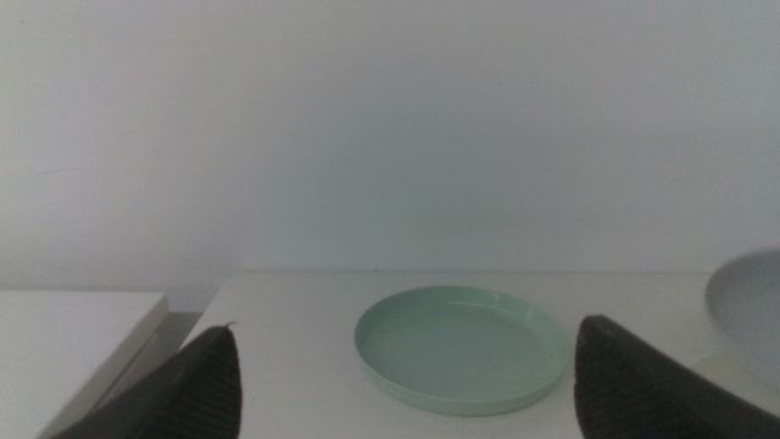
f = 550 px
Q1. The green bowl @ column 461, row 348 right of the gripper?
[A] No [B] Yes
A1. B

Q2. How far does the hand need to go straight ahead to be even with the green bowl @ column 461, row 348?
[A] 95.1 cm [B] 32.5 cm [C] 66.5 cm [D] 46.5 cm
A2. B

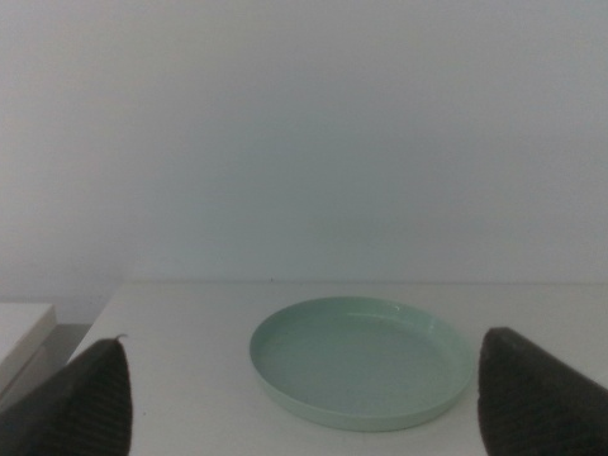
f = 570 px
Q3. The mint green bowl @ column 360, row 361 right of the gripper?
[A] No [B] Yes
A3. B

Q4. How far does the hand need to go straight ahead to be even with the mint green bowl @ column 360, row 361?
[A] 57.5 cm [B] 32.6 cm
A4. B

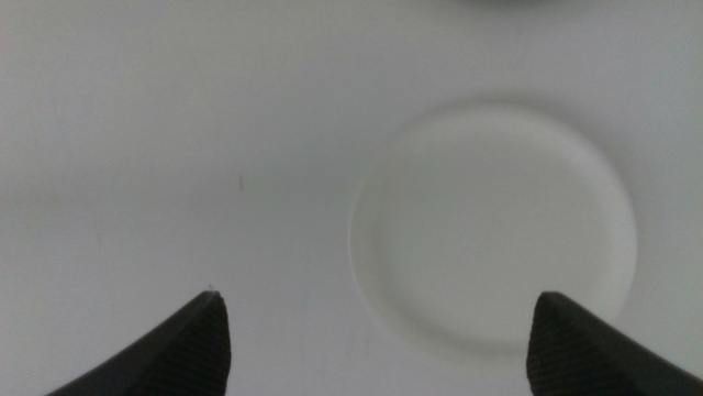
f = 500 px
Q5. The white bowl @ column 495, row 224 right of the gripper?
[A] Yes [B] No
A5. A

Q6. How far does the hand need to go straight ahead to be even with the white bowl @ column 495, row 224?
[A] 21.1 cm [B] 14.8 cm [C] 10.4 cm
A6. A

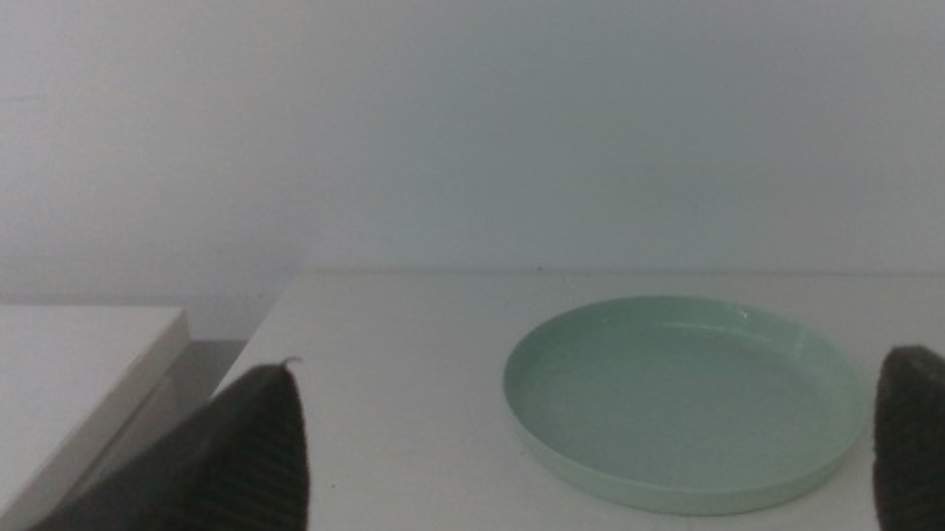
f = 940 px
Q7. The green bowl @ column 685, row 401 right of the gripper?
[A] Yes [B] No
A7. A

Q8. How far does the hand need to go straight ahead to be even with the green bowl @ column 685, row 401?
[A] 14.7 cm [B] 21.9 cm [C] 32.6 cm
A8. C

